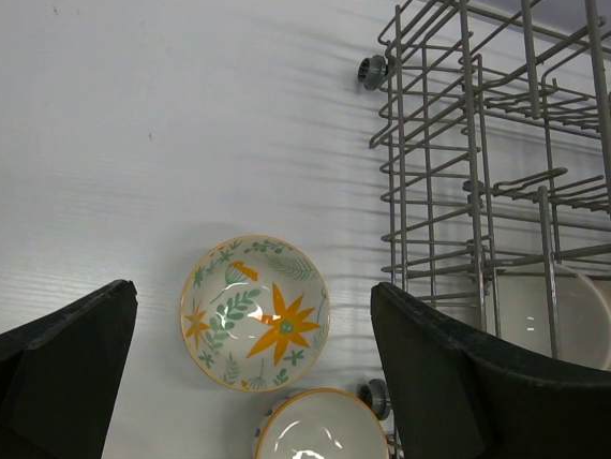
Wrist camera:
Whether the white bowl at (318, 444) is to the gripper's right.
[A] No
[B] Yes
Answer:
B
